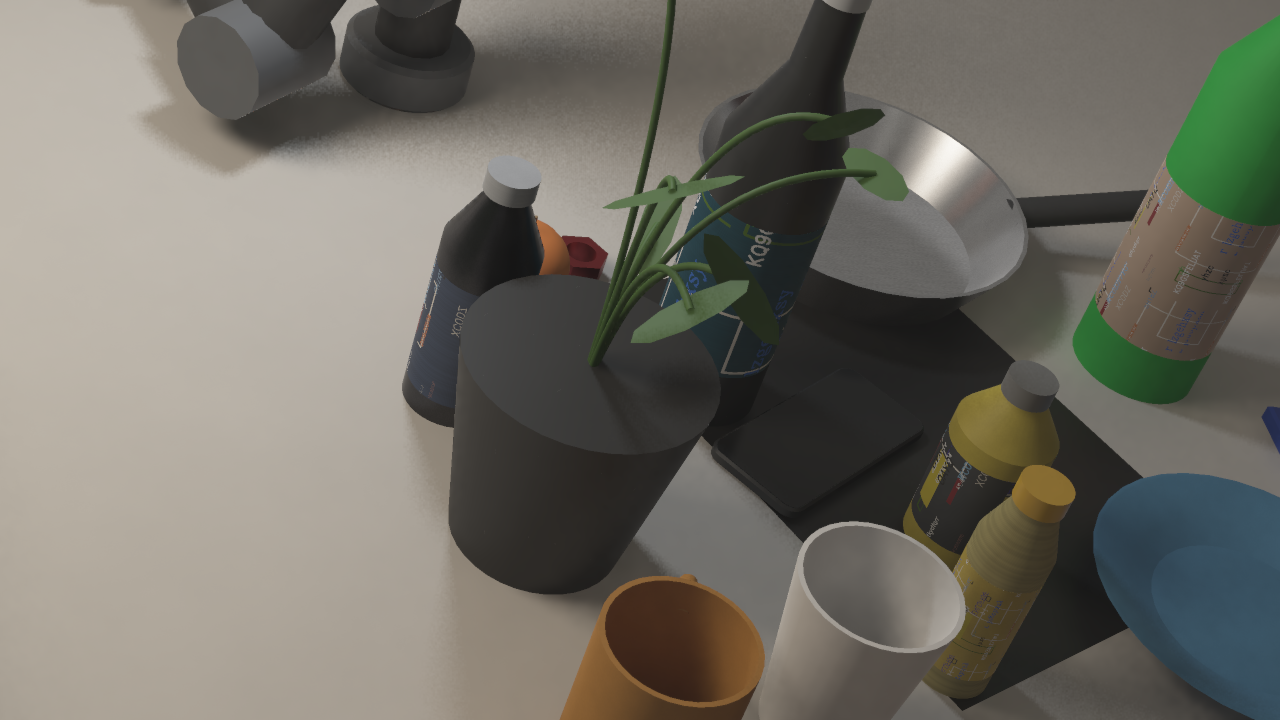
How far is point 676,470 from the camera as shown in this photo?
1117 mm

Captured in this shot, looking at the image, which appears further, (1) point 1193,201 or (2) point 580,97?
(2) point 580,97

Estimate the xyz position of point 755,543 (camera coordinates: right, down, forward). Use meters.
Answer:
(0.067, 0.106, 1.232)

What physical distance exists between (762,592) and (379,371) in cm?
26.1

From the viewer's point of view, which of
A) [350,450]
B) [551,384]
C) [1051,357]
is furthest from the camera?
[1051,357]

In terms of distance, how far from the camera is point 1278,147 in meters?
1.314

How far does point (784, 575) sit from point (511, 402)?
232mm

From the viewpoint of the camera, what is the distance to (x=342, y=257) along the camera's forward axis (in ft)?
4.358

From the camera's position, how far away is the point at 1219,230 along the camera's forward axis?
1356mm

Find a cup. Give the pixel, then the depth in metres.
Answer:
(870, 603), 1.127 metres

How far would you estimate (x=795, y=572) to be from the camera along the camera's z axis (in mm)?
1069

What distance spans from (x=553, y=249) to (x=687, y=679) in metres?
0.341

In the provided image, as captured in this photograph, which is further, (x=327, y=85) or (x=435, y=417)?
(x=327, y=85)

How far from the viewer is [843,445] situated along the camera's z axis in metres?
1.309

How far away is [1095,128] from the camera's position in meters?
1.719

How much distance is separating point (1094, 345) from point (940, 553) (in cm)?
26.4

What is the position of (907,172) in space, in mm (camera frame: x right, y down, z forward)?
(196, -138, 1564)

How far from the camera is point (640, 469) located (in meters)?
1.080
